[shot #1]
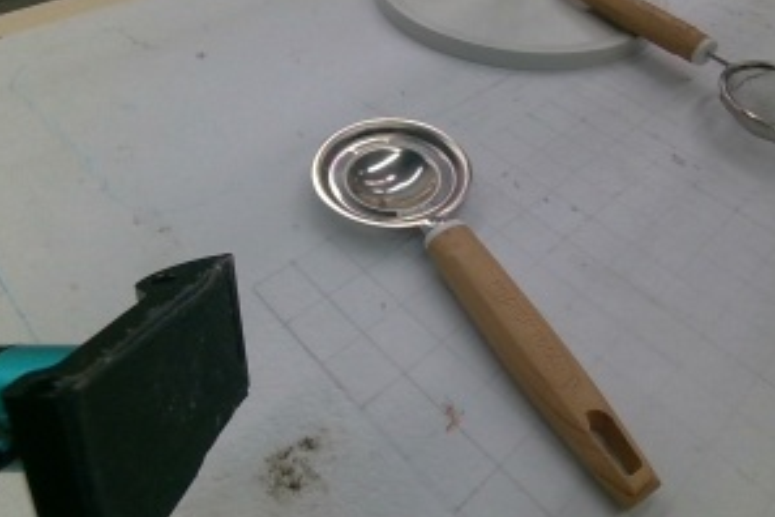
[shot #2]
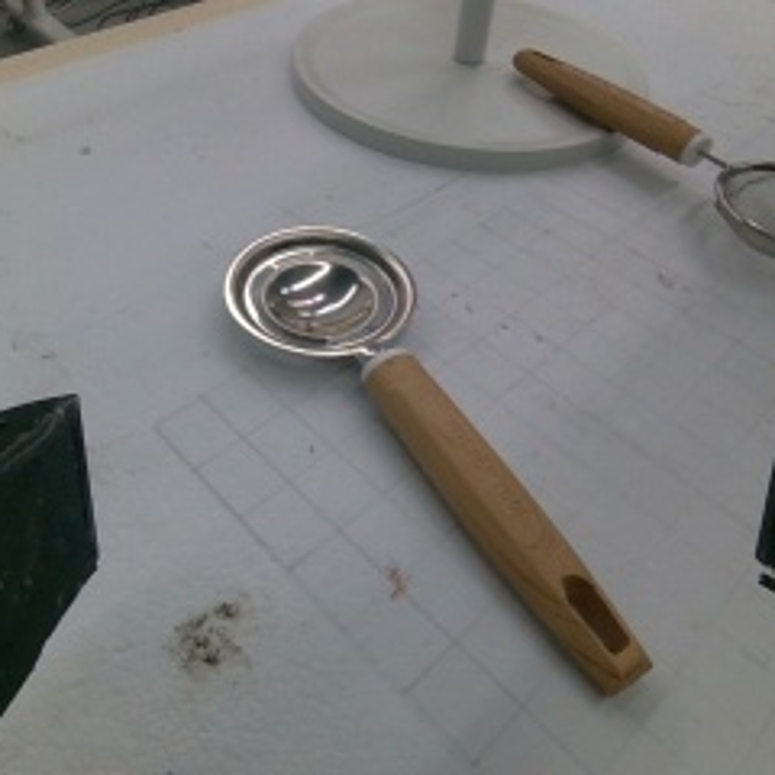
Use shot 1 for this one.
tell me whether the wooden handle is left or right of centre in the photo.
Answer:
right
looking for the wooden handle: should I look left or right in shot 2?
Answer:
right
